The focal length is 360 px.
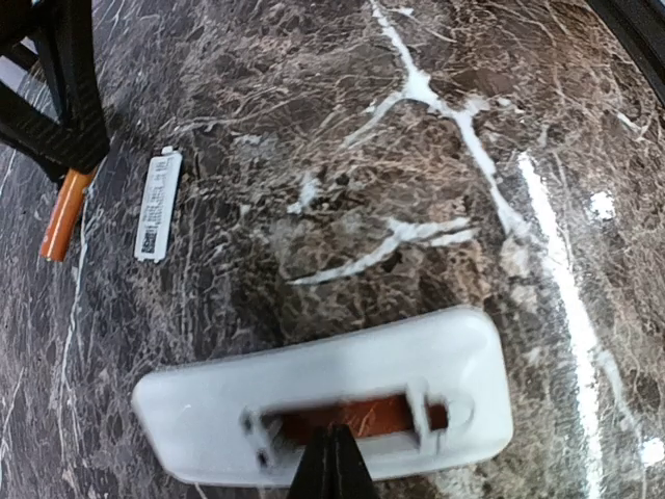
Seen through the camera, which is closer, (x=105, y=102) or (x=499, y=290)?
(x=499, y=290)

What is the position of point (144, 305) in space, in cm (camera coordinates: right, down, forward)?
(-9.0, 2.7, 16.3)

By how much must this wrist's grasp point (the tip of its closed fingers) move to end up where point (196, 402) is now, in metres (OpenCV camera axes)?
(-0.044, -0.004, 0.013)

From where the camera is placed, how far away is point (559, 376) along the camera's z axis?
9.5cm

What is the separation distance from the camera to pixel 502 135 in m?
0.12

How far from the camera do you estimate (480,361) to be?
81 mm

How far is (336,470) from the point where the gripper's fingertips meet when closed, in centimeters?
2.1

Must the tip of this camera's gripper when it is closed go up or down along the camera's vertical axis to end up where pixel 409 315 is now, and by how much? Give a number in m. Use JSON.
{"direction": "up", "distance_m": 0.032}

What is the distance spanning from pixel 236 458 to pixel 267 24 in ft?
0.75

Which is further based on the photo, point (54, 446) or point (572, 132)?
point (54, 446)

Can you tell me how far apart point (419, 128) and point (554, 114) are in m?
0.06

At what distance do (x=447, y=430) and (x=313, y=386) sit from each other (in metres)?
0.04

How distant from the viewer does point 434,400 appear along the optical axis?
0.08 m

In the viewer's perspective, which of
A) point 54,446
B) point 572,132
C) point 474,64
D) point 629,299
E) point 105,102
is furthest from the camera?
point 105,102

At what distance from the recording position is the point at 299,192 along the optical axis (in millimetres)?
148

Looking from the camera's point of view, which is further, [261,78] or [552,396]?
[261,78]

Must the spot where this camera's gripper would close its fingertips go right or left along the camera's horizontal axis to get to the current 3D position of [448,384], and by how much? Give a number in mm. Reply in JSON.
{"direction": "right", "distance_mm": 29}

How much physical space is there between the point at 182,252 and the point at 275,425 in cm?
9.8

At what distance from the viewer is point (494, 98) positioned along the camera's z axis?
128 mm

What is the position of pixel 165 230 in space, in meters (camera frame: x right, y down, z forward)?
(-0.079, -0.010, 0.167)

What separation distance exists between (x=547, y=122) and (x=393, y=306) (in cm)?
9.7

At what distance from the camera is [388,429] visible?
9.0cm

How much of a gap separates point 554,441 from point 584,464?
16 millimetres

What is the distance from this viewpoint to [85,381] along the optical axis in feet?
0.55

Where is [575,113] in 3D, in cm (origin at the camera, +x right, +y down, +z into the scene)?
(10.3, -5.6, 11.4)

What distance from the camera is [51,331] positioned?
0.19 m

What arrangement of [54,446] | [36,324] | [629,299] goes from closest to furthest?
1. [629,299]
2. [54,446]
3. [36,324]
